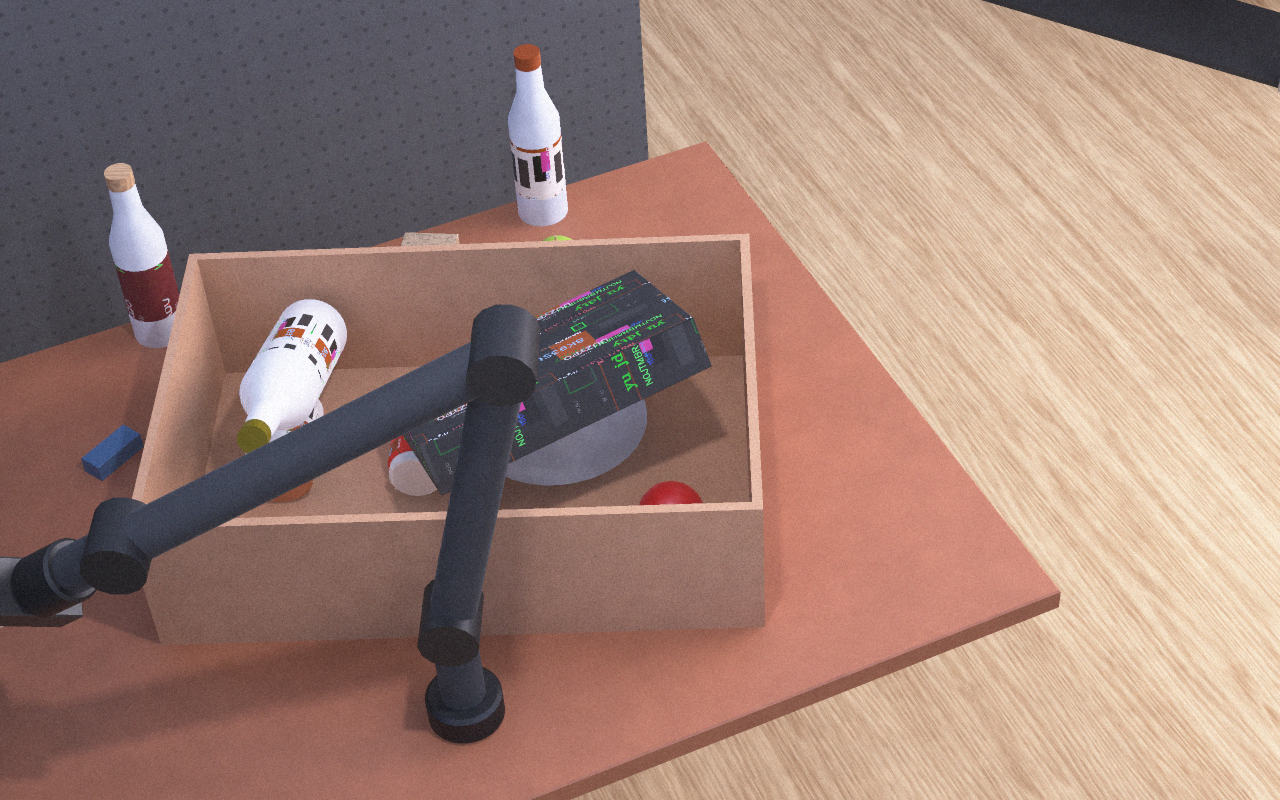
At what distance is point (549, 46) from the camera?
280.6 cm

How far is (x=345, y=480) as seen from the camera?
7.617ft

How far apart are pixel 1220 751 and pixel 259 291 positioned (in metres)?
1.40

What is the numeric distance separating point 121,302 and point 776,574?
1032 millimetres

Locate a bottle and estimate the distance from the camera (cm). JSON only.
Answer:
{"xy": [290, 371], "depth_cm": 217.8}

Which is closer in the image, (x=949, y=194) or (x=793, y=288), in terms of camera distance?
(x=793, y=288)

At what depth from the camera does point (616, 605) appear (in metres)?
2.13

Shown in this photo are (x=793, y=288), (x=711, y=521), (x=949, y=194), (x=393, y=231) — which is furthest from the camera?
(x=949, y=194)

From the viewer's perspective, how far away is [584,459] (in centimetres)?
232.1

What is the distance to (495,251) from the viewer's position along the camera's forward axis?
2.33 m

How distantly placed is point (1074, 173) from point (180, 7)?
1.75m

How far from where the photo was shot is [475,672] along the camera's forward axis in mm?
2027

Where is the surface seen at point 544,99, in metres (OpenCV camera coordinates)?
(-0.110, -0.345, 2.510)

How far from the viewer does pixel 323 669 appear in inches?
84.31

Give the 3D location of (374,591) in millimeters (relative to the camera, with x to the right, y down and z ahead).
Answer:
(-257, 185, 2117)

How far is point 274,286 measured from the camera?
7.749 feet

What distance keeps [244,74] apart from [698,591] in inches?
37.34

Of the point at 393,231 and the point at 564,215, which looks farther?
the point at 393,231
